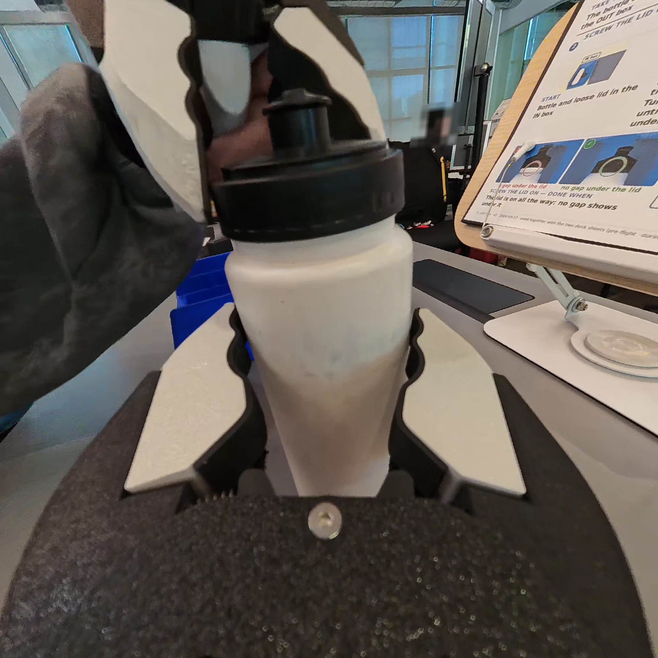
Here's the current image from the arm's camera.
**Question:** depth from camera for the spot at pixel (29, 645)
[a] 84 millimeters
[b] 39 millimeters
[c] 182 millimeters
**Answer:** [b]

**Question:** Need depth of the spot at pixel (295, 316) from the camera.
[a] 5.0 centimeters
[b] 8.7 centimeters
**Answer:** [b]

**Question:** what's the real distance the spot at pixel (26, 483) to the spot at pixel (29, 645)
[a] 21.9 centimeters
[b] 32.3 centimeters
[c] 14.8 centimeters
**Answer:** [b]

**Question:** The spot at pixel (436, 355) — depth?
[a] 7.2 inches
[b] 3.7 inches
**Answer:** [b]

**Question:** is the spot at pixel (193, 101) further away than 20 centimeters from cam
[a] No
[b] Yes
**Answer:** [a]

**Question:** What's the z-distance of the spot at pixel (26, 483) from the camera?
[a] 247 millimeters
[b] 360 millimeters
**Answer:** [a]

